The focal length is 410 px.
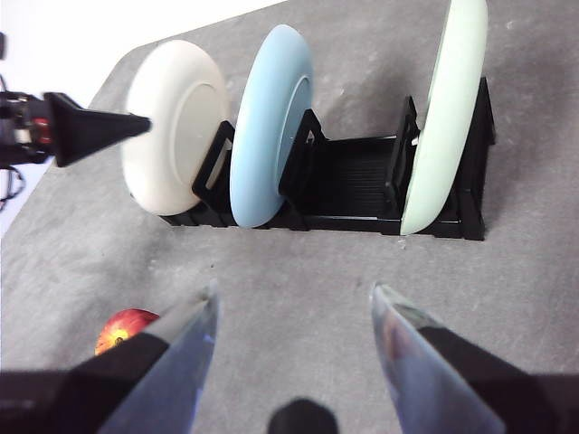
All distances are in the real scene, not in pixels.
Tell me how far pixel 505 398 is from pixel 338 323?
32.3 centimetres

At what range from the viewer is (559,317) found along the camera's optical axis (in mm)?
302

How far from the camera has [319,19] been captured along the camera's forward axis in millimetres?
668

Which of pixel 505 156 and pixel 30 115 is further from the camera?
pixel 505 156

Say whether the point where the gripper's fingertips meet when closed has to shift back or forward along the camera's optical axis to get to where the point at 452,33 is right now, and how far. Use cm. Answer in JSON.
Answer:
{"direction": "forward", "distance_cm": 10.0}

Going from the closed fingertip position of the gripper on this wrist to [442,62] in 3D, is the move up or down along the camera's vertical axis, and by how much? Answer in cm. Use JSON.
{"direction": "up", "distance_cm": 11.3}

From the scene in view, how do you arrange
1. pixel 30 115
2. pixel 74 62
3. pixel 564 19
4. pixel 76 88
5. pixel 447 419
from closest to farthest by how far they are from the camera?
pixel 447 419 < pixel 30 115 < pixel 564 19 < pixel 74 62 < pixel 76 88

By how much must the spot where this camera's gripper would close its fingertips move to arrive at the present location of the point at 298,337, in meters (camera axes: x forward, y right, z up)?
(0.256, 0.002, -0.090)

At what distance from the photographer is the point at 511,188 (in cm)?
36.9

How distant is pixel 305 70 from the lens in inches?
15.04

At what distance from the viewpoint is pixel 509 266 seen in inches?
13.24

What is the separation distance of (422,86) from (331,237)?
215 millimetres

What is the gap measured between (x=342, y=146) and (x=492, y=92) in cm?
16.6

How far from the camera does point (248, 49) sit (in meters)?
0.725

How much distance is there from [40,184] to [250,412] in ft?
2.292

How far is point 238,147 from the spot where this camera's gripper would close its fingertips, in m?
0.205

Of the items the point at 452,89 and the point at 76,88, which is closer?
the point at 452,89

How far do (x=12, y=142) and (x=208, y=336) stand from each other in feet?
1.079

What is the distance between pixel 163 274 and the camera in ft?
1.726

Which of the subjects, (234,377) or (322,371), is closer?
(322,371)

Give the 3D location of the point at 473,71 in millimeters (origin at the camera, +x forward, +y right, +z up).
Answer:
(242, 104, 85)

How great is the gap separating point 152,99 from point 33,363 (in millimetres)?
414

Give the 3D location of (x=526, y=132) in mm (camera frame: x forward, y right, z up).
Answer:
(391, 218, 80)

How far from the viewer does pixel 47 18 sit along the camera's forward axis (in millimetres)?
965

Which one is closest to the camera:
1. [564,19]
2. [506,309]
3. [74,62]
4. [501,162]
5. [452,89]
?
[452,89]

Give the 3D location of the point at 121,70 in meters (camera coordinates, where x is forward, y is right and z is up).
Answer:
(0.942, -0.402, 0.334)

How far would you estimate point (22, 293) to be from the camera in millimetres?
653
